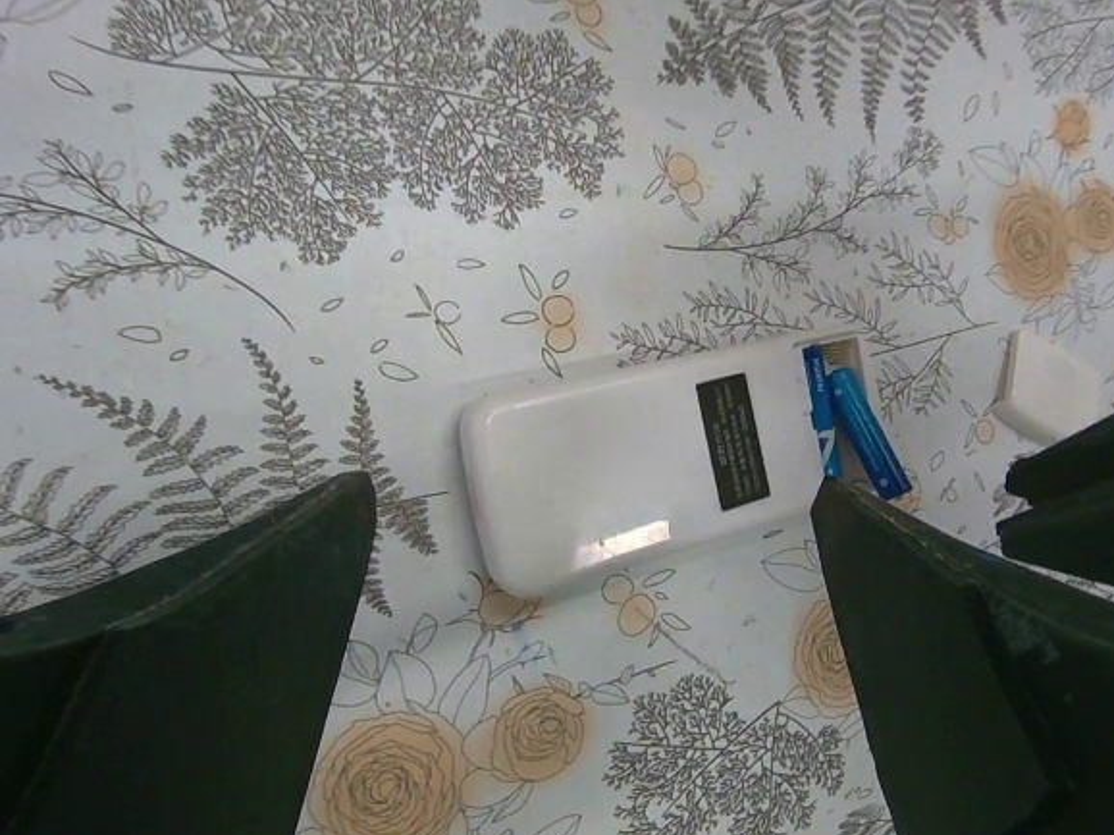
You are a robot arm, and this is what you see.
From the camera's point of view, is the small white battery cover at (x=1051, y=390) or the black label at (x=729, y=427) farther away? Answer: the small white battery cover
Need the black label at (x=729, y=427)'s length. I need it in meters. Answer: 0.036 meters
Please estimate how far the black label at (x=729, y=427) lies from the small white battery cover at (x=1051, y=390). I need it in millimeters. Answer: 151 millimeters
